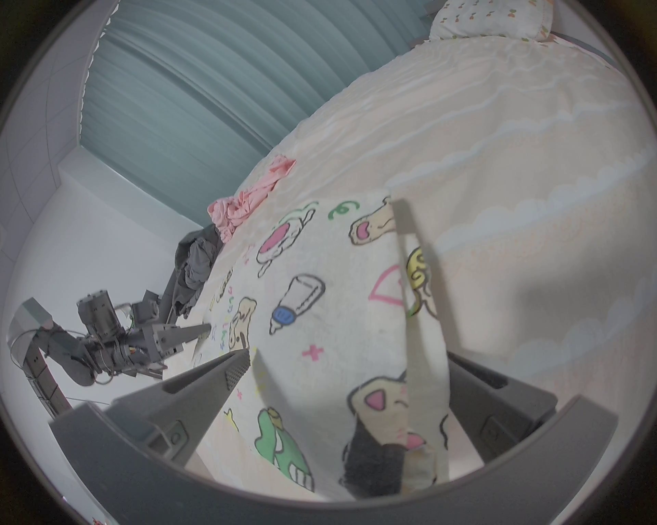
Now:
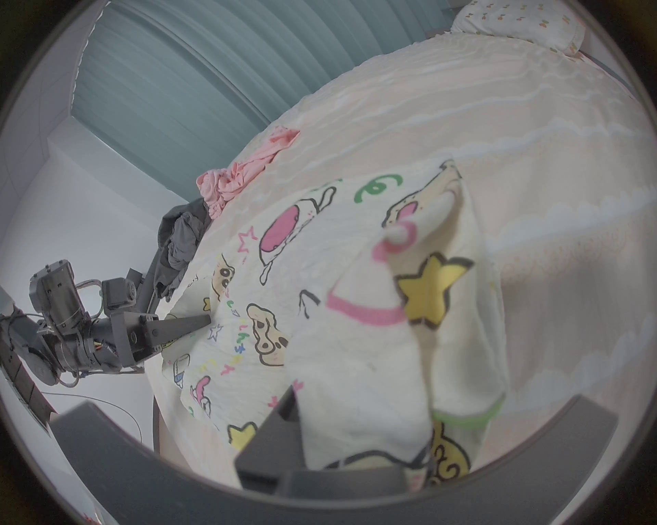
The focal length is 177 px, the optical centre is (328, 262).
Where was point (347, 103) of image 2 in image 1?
[333, 132]
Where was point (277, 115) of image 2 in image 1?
[278, 139]
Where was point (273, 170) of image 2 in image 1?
[273, 198]
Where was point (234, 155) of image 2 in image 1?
[241, 180]
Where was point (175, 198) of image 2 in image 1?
[187, 222]
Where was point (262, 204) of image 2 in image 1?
[265, 230]
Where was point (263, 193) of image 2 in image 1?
[266, 220]
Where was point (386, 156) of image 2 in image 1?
[356, 185]
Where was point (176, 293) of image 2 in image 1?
[193, 310]
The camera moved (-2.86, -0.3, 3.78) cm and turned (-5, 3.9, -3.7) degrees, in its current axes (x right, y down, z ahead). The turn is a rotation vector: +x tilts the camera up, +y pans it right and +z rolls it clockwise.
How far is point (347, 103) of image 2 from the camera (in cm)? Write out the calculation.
Match in image 1: (333, 132)
Lens distortion: too large to triangulate
Estimated depth: about 27.6 cm
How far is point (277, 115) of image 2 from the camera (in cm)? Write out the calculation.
Match in image 1: (278, 139)
Lens distortion: too large to triangulate
Estimated depth: about 109.1 cm
